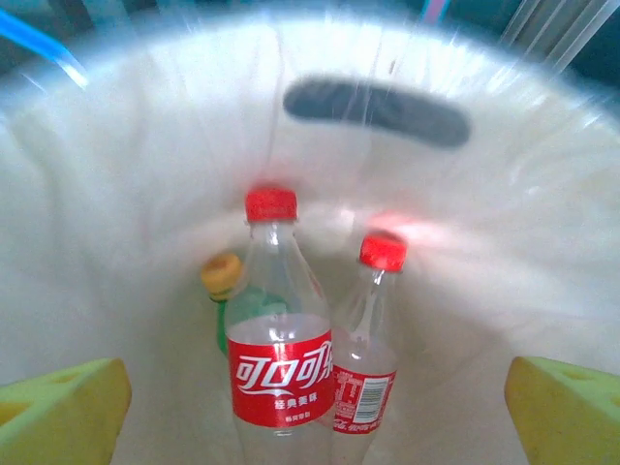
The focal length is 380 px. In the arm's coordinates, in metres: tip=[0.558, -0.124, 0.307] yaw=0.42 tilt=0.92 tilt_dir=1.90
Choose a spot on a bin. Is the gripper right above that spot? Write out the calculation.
Bin: at (116, 155)
Going straight down, the gripper lands at: (290, 401)
Gap right in the picture ≈ -0.076 m
Gap up in the picture ≈ 0.085 m
Picture right, in the arm's axes = (cos(yaw), sin(yaw)) = (cos(0.42), sin(0.42)) = (0.913, 0.408)
Picture up, in the arm's axes = (-sin(yaw), cos(yaw)) = (-0.408, 0.913)
Move = gap right * picture right + gap up * picture up = -0.076 * (0.913, 0.408) + 0.085 * (-0.408, 0.913) = (-0.104, 0.047) m
New position = tip + move = (0.558, -0.124) + (-0.104, 0.047) = (0.454, -0.077) m
Length of the move = sqrt((-0.104)^2 + 0.047^2) = 0.114 m
Lined up (within 0.02 m)? 0.114 >= 0.02, so no
